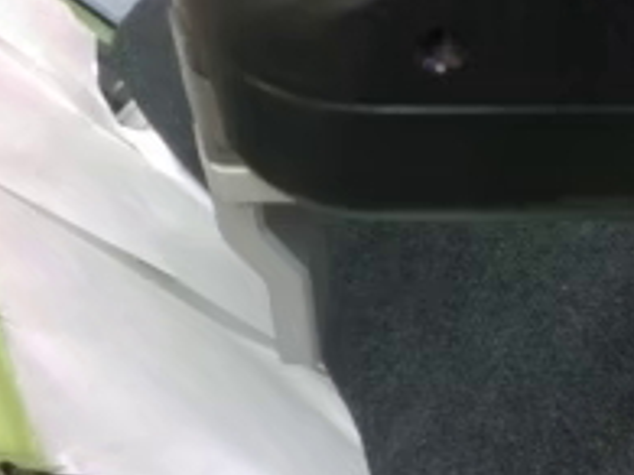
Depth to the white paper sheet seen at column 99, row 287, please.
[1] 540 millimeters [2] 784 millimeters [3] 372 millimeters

[1] 540 millimeters

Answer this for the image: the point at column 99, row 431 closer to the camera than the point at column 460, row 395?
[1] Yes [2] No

[1] Yes

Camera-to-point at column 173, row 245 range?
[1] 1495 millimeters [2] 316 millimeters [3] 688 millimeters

[3] 688 millimeters

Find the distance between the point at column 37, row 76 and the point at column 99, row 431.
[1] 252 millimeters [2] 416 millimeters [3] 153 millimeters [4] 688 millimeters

[2] 416 millimeters

